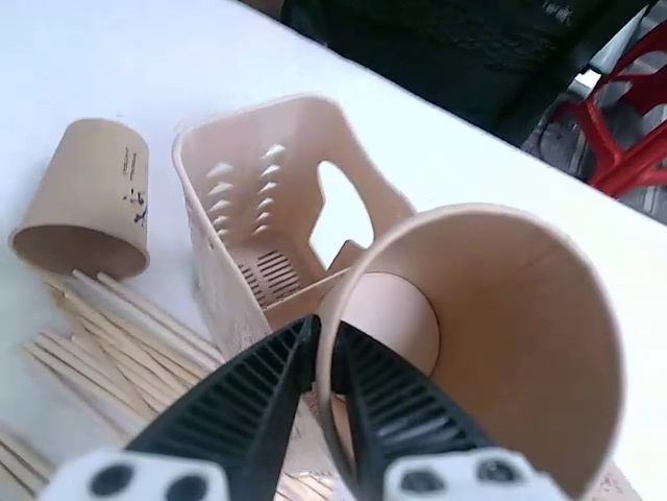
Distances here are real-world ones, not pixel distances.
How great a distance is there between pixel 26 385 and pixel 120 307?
6.8cm

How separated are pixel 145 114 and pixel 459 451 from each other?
1.170 ft

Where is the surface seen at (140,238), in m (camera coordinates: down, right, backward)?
(-0.007, -0.122, -0.282)

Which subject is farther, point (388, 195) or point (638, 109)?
point (638, 109)

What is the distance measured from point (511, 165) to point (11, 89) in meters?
0.400

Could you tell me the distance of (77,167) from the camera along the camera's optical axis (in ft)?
0.899

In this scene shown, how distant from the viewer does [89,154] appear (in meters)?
0.281

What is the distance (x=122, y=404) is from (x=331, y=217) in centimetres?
18.6

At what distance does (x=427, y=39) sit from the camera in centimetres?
64.8

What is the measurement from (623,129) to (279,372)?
1.578 metres

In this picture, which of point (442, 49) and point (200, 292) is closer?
point (200, 292)

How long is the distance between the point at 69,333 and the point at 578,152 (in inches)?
55.78

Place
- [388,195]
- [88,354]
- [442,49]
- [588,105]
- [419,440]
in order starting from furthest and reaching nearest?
[588,105] → [442,49] → [88,354] → [388,195] → [419,440]

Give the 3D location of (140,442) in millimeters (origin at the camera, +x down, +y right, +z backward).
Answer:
(34, -36, -83)

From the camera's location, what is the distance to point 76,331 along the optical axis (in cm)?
29.8

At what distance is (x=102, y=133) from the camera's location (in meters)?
0.295

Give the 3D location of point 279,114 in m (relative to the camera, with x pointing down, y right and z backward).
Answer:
(-0.061, -0.029, -0.212)

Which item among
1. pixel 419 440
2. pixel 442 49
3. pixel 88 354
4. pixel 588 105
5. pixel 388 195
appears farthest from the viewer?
pixel 588 105

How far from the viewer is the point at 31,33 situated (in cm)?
37.2

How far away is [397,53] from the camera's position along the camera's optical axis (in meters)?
0.695

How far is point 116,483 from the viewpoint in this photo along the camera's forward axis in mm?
73

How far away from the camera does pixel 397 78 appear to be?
0.742 m
